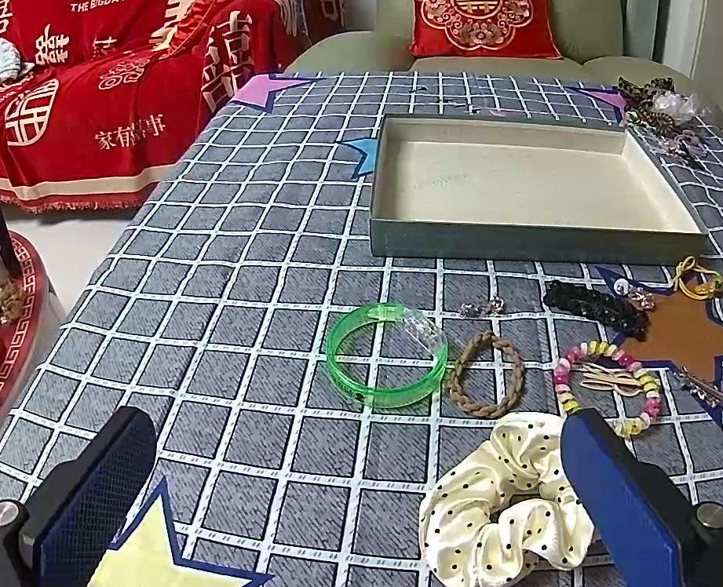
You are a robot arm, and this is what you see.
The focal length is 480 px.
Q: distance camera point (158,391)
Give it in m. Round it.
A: 0.29 metres.
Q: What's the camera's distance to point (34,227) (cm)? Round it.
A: 145 centimetres.
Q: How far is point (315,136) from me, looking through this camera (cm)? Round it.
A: 55 centimetres.
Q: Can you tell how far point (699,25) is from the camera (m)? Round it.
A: 1.00 metres.
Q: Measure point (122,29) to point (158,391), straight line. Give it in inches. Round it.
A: 70 inches.
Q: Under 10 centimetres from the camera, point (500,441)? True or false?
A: False.
